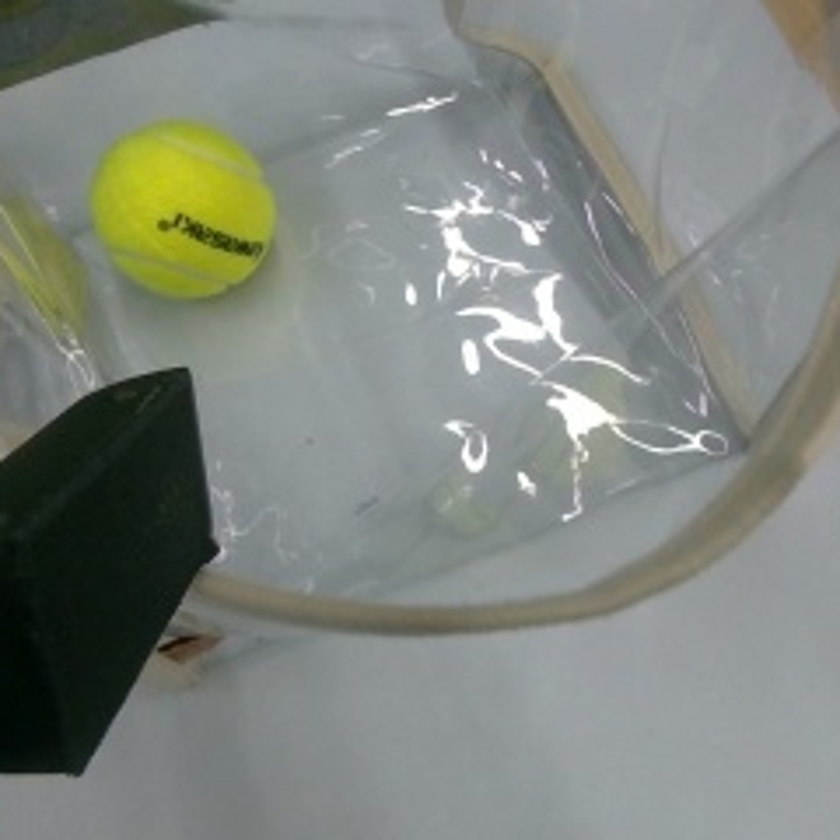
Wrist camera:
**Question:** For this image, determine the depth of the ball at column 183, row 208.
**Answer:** 28.1 centimeters.

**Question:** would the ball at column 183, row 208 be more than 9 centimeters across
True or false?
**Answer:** False.

